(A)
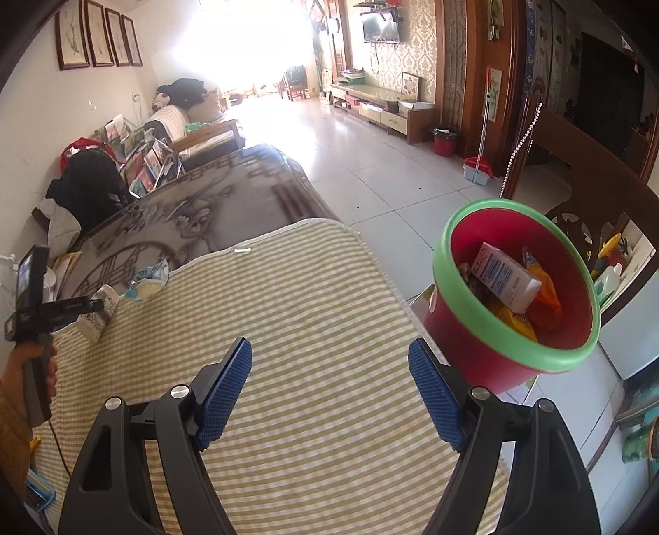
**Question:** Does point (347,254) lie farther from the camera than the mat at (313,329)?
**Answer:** yes

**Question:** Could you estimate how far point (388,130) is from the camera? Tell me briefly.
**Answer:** 94.7 in or so.

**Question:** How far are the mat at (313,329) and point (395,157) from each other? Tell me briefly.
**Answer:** 85.0 in or so.

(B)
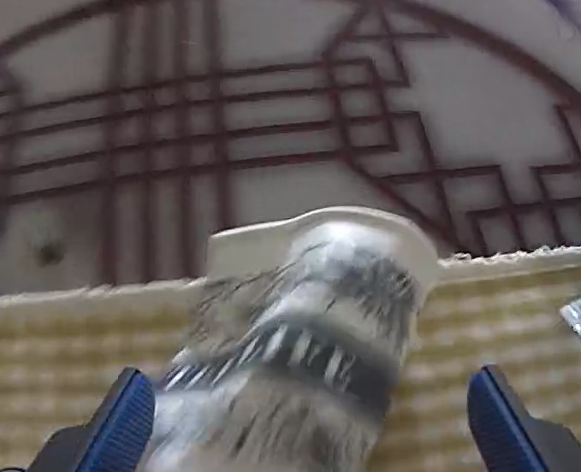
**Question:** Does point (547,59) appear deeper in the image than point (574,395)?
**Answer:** yes

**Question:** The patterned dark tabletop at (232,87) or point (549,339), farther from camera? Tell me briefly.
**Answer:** The farther one is the patterned dark tabletop at (232,87).

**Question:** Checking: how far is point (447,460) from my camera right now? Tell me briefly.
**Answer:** Around 5.7 in.

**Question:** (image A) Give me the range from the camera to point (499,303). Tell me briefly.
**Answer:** Depth: 11.8 in.

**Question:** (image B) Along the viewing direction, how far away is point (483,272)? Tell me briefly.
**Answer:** About 6.7 in from the camera.

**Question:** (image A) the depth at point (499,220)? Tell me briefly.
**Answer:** Depth: 11.9 in.

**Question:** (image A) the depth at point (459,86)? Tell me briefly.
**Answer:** Its depth is about 59.9 in.

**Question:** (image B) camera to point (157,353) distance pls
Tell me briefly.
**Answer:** About 6.3 in.

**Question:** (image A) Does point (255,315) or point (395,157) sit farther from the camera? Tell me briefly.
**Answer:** I'd go with point (395,157).

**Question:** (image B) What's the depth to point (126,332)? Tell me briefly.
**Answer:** Somewhere near 6.4 in.

